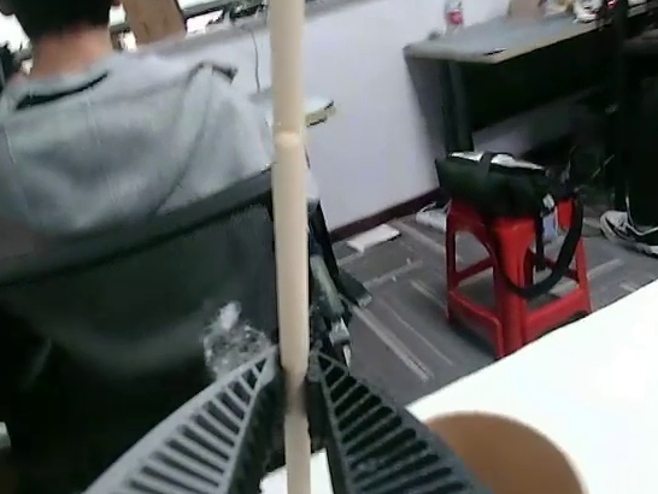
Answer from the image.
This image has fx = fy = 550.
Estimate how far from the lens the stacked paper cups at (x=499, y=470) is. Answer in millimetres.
Its depth is about 214 millimetres.

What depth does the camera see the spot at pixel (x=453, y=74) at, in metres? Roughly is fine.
The camera is 2.21 metres from the spot at pixel (x=453, y=74).

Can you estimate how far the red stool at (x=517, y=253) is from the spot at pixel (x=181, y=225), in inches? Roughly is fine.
Best guess: 42 inches.

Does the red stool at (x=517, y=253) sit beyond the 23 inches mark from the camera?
yes

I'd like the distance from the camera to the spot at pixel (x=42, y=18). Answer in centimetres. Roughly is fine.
Maybe 57 centimetres.

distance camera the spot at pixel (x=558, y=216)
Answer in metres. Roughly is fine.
Around 1.46 metres.

